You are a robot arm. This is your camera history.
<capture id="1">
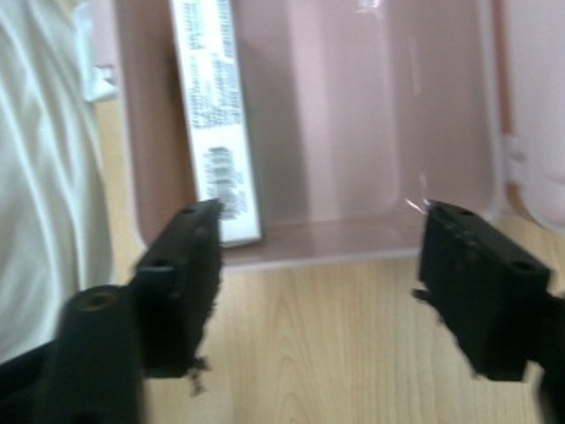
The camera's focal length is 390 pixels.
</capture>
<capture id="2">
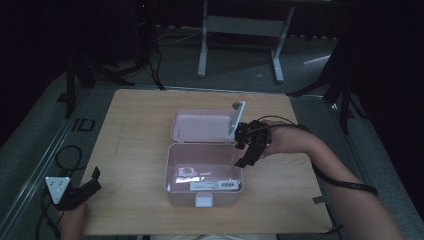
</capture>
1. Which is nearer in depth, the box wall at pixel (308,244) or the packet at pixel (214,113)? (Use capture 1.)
The packet is in front.
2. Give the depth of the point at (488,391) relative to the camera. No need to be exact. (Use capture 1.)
Roughly 30 centimetres.
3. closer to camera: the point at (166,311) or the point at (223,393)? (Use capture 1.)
The point at (166,311).
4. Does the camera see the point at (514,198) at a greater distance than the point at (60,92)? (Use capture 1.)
no
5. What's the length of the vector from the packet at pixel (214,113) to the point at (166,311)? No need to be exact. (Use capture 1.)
Estimated: 14 centimetres.
